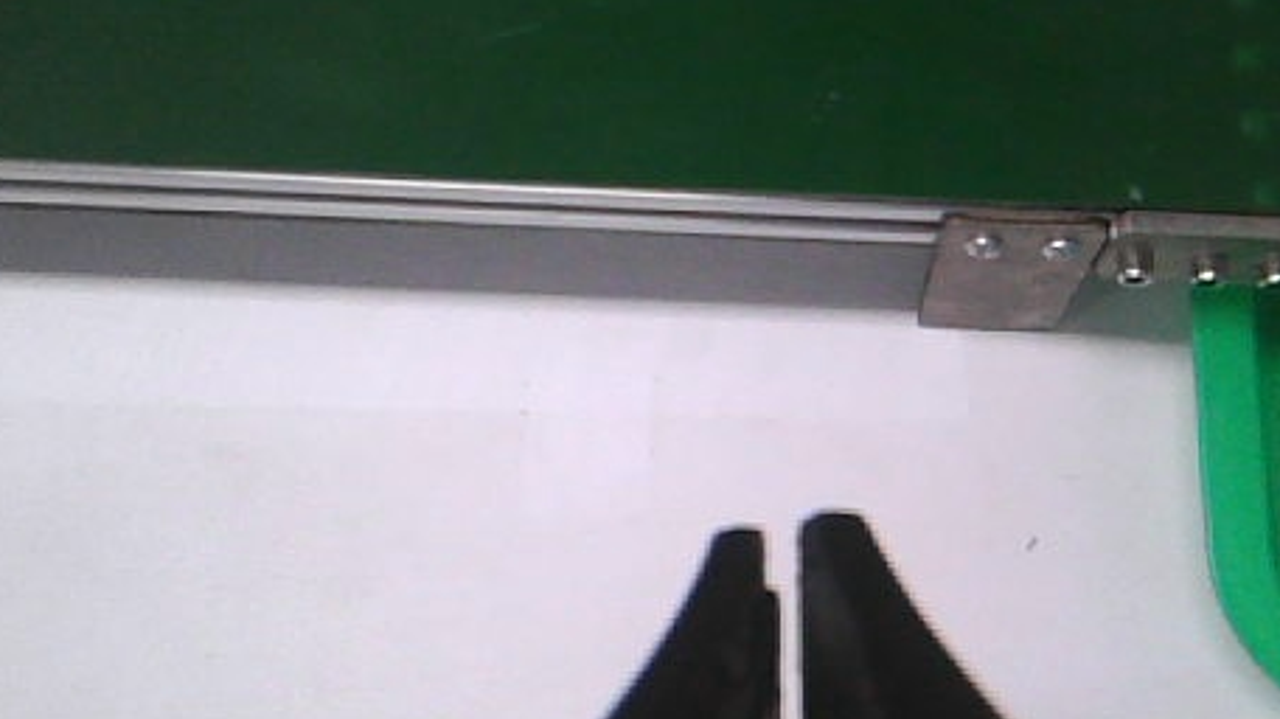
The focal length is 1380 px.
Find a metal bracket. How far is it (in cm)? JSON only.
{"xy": [1009, 271], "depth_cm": 30.2}
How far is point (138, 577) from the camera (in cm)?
32.0
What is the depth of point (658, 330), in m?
0.341
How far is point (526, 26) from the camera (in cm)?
28.9
